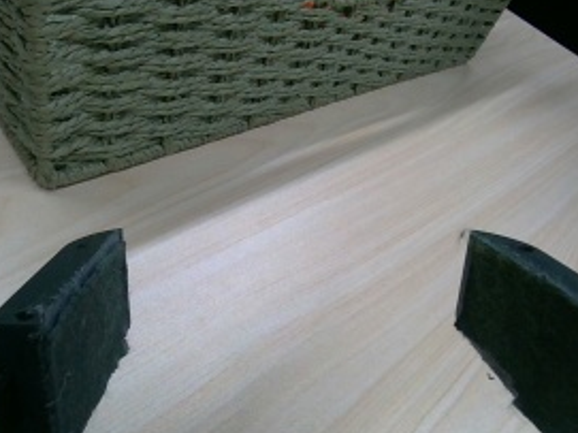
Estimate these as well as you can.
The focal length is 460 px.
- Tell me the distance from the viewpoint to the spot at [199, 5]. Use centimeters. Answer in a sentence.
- The distance from the camera to the spot at [199, 5] is 18.2 centimeters.
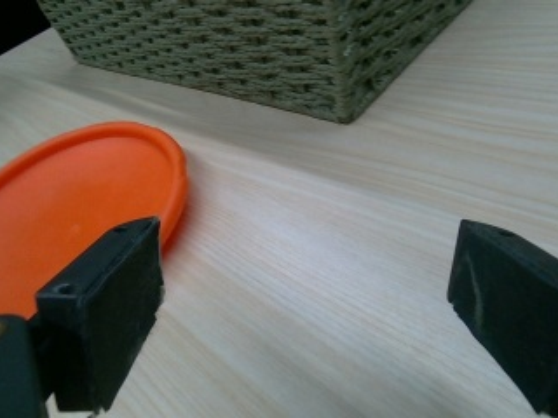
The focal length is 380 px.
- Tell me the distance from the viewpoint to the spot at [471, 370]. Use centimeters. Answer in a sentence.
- The distance from the camera to the spot at [471, 370] is 11.8 centimeters.
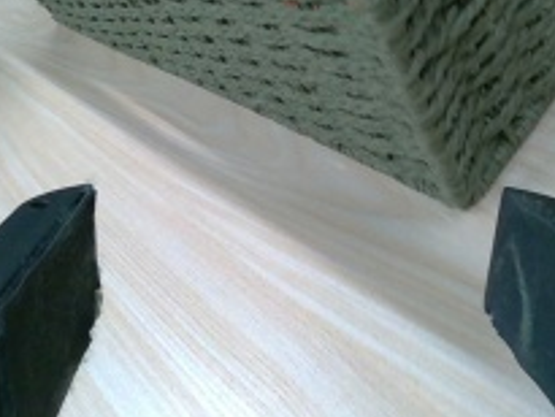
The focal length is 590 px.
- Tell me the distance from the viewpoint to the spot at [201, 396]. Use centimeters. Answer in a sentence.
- The distance from the camera to the spot at [201, 396] is 22.4 centimeters.
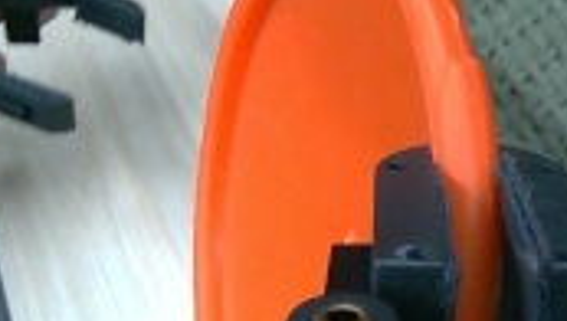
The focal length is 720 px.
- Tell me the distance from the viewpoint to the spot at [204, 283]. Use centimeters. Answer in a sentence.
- The distance from the camera to the spot at [204, 283] is 25.5 centimeters.
